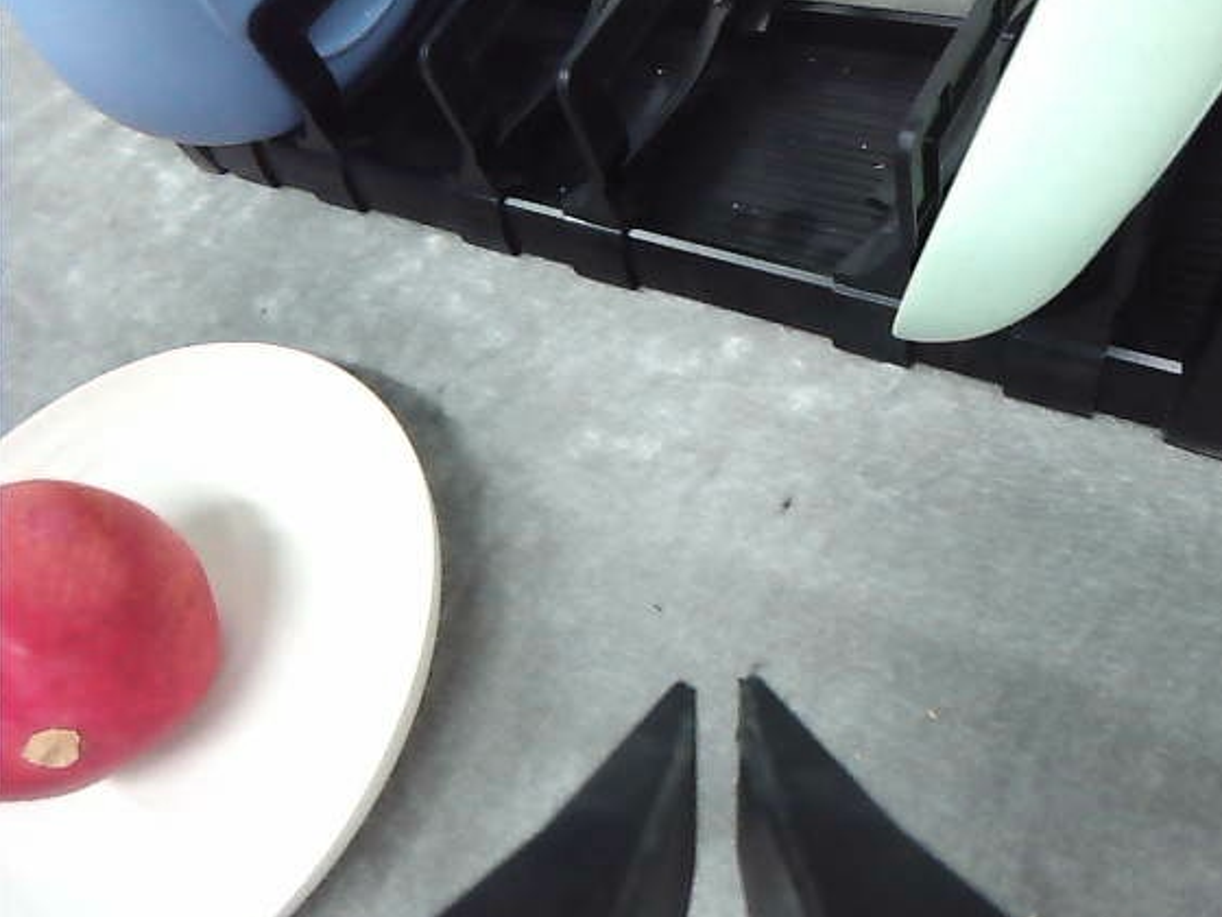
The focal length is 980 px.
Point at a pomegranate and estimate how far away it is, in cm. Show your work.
Location: (112, 632)
Endpoints: (109, 492), (109, 771)
Apparent size = 771 - 492 = 279 px
Actual size: about 7.0 cm
Distance = focal length * actual size / apparent size = 980 * 7.0 / 279 = 24.6 cm
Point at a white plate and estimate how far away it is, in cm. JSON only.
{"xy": [156, 874], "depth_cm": 25.5}
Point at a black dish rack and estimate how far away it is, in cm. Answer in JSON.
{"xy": [743, 147], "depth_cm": 31.8}
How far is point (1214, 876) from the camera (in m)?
0.194
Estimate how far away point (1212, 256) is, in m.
0.252
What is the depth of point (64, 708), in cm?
22.0
